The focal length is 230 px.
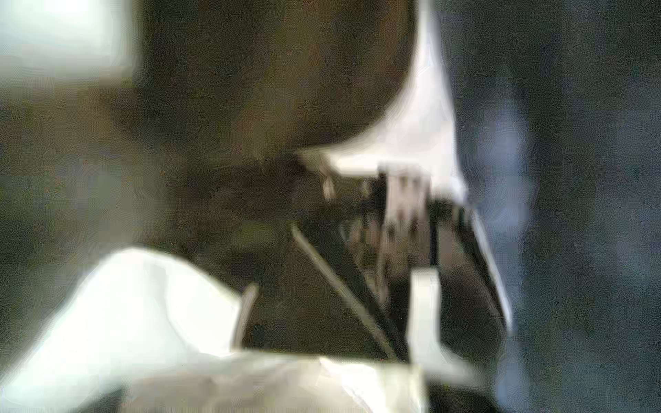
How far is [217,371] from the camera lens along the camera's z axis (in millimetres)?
87

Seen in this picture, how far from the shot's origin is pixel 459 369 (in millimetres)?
82

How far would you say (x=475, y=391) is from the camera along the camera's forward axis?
7.7cm

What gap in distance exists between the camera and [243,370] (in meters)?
0.083

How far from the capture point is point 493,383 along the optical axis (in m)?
0.065

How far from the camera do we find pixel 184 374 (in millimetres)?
81

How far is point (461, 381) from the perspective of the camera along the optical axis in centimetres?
7.9
